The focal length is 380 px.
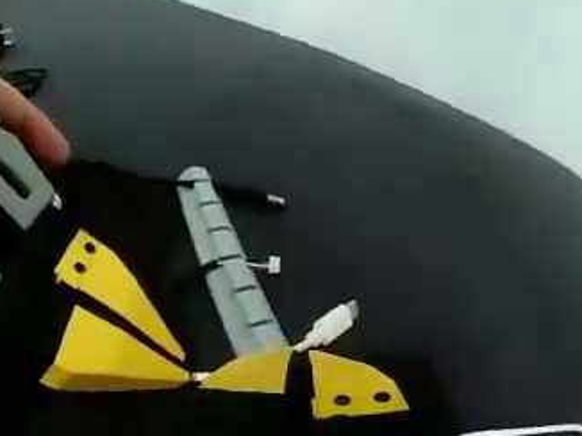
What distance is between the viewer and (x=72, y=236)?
0.356 ft

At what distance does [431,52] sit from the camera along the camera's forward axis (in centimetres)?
39.5

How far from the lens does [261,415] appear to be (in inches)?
2.96

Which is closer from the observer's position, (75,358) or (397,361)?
(75,358)

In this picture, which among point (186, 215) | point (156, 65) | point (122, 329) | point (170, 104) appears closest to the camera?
point (122, 329)

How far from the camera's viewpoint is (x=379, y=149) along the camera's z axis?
28.4cm

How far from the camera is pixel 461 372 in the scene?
14.8 centimetres

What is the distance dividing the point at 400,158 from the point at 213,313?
0.654ft

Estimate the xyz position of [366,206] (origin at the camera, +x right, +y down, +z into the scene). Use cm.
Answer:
(4.6, -0.7, 22.5)

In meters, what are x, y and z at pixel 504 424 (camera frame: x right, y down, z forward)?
(0.092, 0.094, 0.129)

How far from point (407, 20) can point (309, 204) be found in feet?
1.020

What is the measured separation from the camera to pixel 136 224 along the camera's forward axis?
0.169m

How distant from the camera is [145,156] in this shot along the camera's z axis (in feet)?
0.683

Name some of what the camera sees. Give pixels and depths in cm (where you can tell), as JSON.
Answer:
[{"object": "white wire", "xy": [518, 433]}, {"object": "black table", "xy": [452, 233], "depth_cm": 22.6}, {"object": "grey rack", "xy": [225, 263], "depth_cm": 15.5}]

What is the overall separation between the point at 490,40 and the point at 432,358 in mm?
368

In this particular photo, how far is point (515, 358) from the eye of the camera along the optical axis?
159 millimetres

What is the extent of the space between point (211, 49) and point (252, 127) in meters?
0.166

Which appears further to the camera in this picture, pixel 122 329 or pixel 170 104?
pixel 170 104
